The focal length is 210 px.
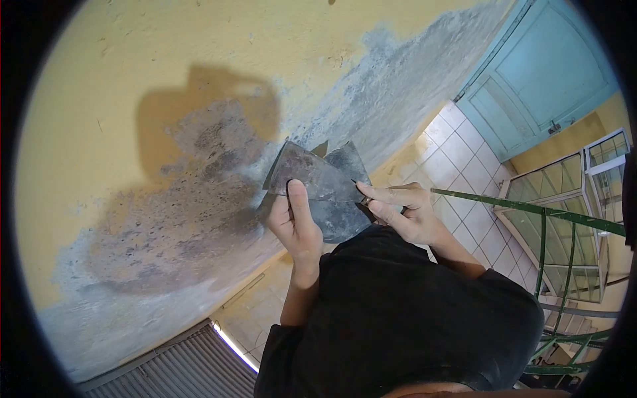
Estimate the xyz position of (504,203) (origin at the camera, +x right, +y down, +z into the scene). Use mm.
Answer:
(851, 21, 705)

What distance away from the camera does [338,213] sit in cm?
28.9

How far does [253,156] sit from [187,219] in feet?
0.317

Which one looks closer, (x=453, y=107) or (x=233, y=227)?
(x=233, y=227)

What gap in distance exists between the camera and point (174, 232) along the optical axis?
17.0cm

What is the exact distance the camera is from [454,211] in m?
1.452

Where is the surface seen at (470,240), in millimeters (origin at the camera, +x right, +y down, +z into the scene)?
(1247, 353, 1432)

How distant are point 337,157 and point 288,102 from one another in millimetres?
103

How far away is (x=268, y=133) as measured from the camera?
0.574 feet

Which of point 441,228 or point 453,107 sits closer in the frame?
point 441,228

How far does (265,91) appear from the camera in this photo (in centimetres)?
12.7

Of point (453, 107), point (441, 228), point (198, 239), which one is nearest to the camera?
point (198, 239)

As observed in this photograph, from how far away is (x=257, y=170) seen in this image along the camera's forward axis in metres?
0.215

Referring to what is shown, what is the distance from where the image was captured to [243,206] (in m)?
0.262

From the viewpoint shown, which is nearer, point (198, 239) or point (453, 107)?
point (198, 239)

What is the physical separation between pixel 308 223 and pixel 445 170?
1.639 meters

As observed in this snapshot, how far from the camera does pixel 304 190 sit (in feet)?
0.779

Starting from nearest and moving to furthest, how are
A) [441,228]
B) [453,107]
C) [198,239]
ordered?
[198,239]
[441,228]
[453,107]

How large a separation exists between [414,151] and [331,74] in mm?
1575

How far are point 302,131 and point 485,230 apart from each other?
1906 millimetres

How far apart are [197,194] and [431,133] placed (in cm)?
183.4

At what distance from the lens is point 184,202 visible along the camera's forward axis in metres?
0.152

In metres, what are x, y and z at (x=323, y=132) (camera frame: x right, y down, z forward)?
(-0.004, -0.088, 0.258)
